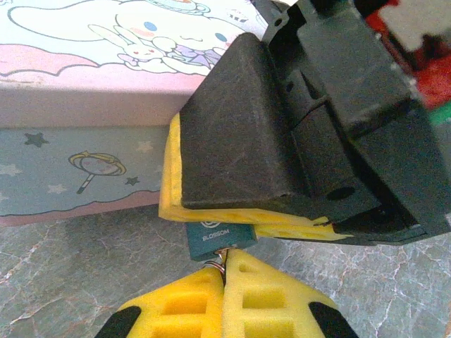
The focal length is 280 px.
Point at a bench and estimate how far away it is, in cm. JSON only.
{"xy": [64, 282], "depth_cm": 14.7}
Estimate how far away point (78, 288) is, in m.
0.15
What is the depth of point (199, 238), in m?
0.09
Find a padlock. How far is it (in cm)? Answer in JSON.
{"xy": [219, 239], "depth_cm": 8.7}
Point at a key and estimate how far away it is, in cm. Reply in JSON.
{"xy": [223, 257], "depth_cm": 9.0}
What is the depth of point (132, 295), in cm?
14.6
